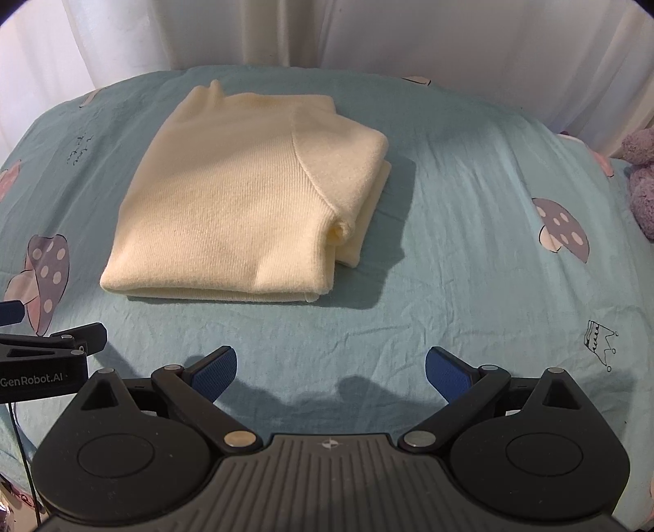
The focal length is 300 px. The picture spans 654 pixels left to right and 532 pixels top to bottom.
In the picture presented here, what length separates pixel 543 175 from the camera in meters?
0.315

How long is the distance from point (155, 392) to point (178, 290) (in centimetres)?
15.5

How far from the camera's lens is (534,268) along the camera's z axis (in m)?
0.251

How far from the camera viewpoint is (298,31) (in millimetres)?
382

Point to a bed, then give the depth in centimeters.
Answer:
(469,254), 25.4 centimeters

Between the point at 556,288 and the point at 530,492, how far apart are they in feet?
0.910

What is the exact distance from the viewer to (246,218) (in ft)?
0.718

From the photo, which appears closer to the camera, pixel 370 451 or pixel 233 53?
pixel 370 451

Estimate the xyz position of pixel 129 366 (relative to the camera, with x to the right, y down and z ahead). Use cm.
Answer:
(-16.3, 7.1, 19.8)

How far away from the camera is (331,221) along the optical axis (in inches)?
7.98

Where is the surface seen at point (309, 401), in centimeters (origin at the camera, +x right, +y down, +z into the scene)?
(-1.5, 8.5, 19.8)

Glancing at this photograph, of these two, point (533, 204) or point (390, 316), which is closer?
point (390, 316)

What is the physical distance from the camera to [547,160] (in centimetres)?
32.9

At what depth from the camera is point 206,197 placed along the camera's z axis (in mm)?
217

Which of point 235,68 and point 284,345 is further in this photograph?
point 235,68

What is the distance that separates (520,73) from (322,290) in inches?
23.02

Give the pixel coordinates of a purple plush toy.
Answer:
(642, 172)

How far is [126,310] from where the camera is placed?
218mm

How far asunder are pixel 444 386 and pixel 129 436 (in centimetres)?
11.0
